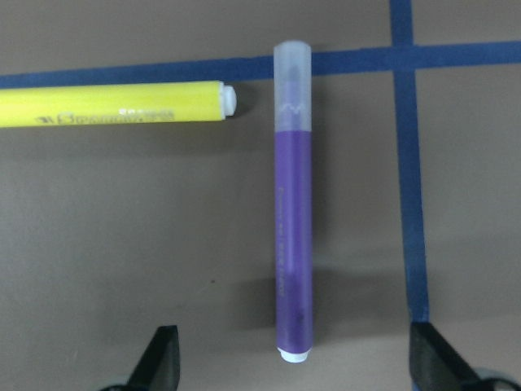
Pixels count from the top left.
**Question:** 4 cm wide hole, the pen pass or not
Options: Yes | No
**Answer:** Yes

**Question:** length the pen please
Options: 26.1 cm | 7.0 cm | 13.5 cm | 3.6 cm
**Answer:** 13.5 cm

